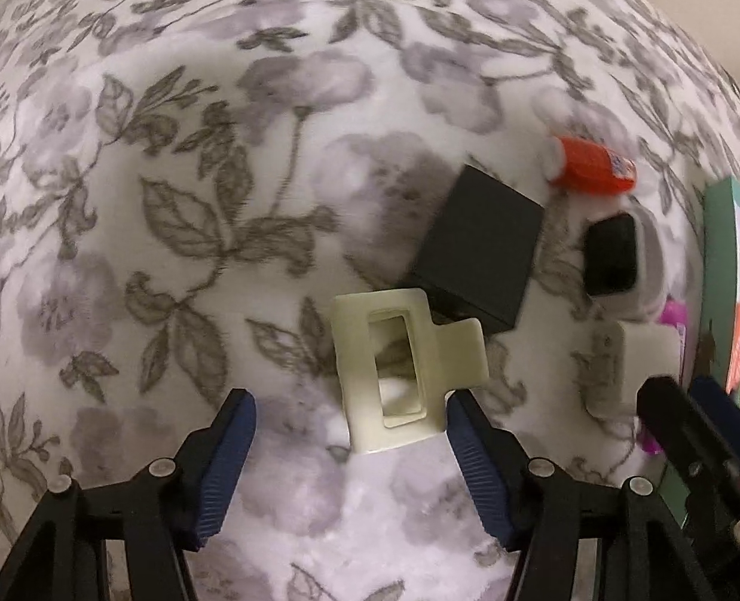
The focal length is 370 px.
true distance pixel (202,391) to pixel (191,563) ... 84 millimeters
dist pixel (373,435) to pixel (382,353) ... 37 millimeters
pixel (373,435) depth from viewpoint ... 111 millimeters
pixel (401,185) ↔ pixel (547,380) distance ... 105 millimeters
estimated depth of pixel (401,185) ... 151 millimeters
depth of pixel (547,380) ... 144 millimeters
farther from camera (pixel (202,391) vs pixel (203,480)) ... pixel (202,391)
